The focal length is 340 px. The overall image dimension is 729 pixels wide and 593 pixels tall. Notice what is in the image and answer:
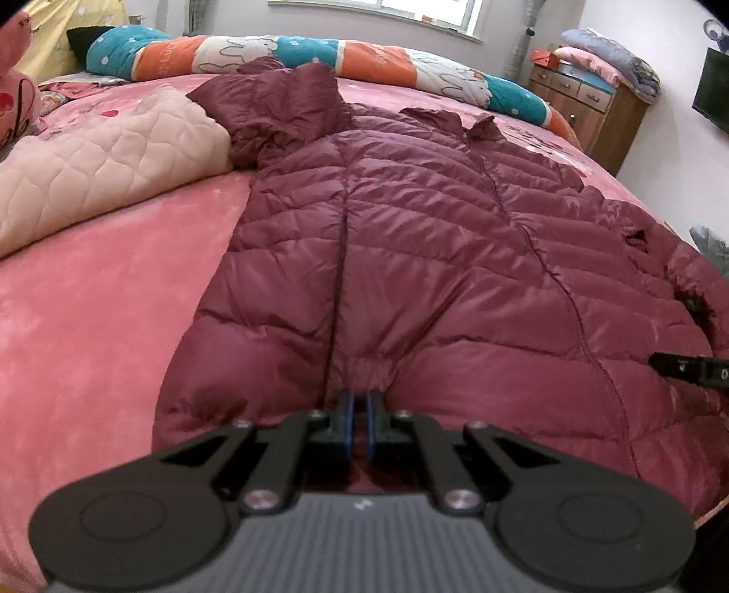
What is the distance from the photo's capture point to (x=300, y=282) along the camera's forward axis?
0.540 feet

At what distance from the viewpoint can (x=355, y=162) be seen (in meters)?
0.27

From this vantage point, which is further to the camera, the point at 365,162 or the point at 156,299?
the point at 365,162

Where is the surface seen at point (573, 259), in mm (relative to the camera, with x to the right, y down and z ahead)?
(175, -53, 245)

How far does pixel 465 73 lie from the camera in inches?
33.98

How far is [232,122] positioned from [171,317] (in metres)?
0.25

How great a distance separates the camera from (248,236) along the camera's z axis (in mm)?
194

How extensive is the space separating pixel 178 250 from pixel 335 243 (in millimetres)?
117

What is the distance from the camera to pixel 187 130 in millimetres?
272

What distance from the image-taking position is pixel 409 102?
2.067ft

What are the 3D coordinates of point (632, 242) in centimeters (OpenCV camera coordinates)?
(33.1, -10.0, 31.9)

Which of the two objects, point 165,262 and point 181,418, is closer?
point 181,418

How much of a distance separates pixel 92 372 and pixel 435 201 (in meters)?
0.24

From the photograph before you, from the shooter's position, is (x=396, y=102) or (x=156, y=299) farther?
(x=396, y=102)

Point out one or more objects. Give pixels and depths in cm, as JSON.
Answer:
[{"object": "pink plush bed cover", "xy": [100, 329], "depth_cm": 15.4}]

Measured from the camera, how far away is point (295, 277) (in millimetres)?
167

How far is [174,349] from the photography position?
0.519 ft

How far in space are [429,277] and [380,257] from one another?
1.12 inches
